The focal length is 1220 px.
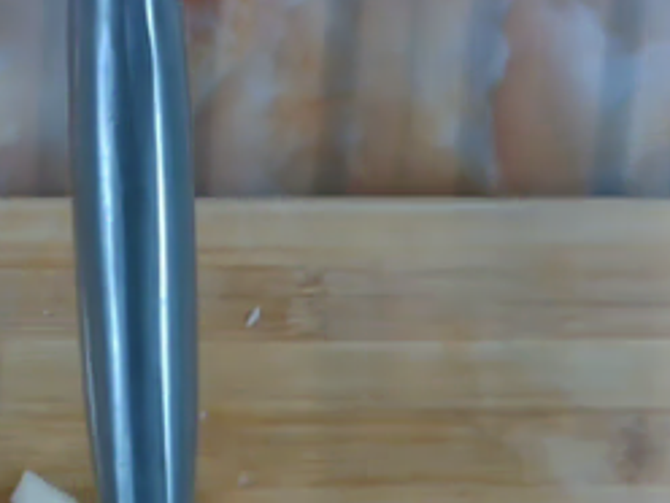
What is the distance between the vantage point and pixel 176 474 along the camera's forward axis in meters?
0.166

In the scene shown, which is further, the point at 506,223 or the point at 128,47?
the point at 506,223

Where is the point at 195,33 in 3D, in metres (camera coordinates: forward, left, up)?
(0.346, 0.039, 0.061)

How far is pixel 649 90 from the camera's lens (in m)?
0.371

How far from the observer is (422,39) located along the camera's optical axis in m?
0.358

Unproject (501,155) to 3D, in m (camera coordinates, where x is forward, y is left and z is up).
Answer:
(0.363, -0.047, 0.027)

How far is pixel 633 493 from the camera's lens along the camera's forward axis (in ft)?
1.166

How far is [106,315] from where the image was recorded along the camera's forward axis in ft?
0.529

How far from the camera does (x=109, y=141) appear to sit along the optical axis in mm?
159

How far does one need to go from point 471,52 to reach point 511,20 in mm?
15

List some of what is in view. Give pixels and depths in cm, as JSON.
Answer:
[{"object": "knife", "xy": [131, 212], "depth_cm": 15.9}, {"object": "board", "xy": [530, 455], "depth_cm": 34.9}]

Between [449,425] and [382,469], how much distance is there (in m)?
0.022

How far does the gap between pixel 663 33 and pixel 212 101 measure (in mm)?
130

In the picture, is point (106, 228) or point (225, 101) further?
point (225, 101)

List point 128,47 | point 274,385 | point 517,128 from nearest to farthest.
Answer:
1. point 128,47
2. point 274,385
3. point 517,128

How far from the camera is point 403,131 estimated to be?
35.7cm

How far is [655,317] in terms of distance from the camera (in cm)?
35.5

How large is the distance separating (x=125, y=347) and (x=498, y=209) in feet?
0.656
